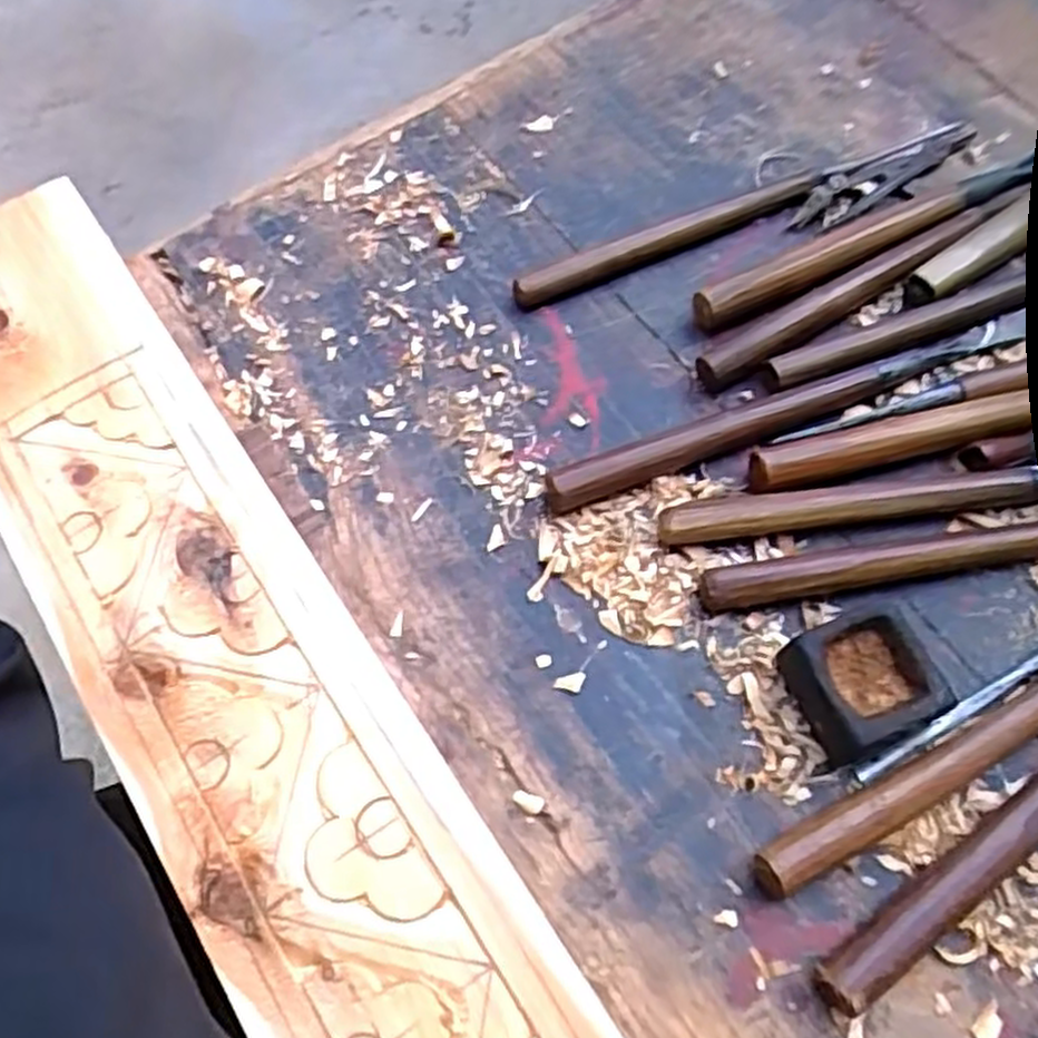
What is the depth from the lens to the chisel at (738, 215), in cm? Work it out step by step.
Edges: (512, 292), (972, 135)
Real size across the view ≈ 24.2 cm
Size in pixels = √((972 - 512)² + (292 - 135)²) = 486 px
Focal length ≈ 880 px
Depth = focal length × real size / size in pixels = 880 × 24.2 / 486 = 43.8 cm
